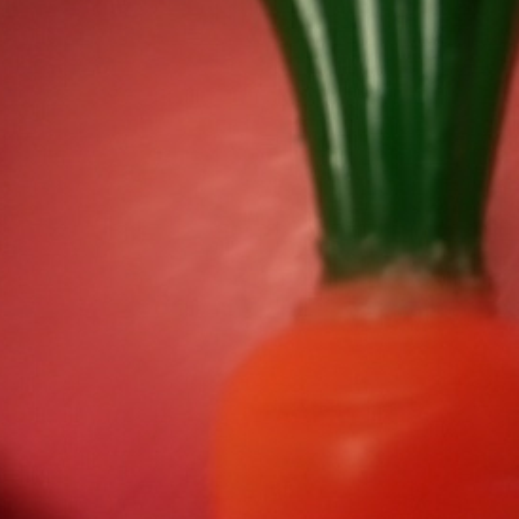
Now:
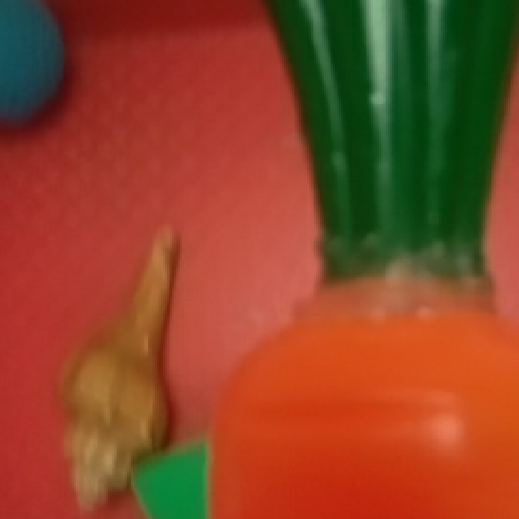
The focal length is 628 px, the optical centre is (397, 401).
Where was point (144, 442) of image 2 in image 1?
out of view
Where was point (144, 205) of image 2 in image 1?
out of view
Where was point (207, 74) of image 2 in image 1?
out of view
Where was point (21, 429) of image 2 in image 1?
out of view
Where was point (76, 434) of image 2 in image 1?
out of view
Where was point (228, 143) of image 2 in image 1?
out of view
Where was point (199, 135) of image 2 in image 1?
out of view
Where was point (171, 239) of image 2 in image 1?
out of view
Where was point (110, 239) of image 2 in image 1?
out of view
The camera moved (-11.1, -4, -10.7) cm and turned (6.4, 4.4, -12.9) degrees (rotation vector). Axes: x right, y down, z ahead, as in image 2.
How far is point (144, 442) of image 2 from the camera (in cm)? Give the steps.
Same point in image 1: out of view, so can't triangulate
Estimated depth ~ 18.4 cm
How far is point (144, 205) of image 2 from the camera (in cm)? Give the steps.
Same point in image 1: out of view, so can't triangulate
Estimated depth ~ 20.5 cm
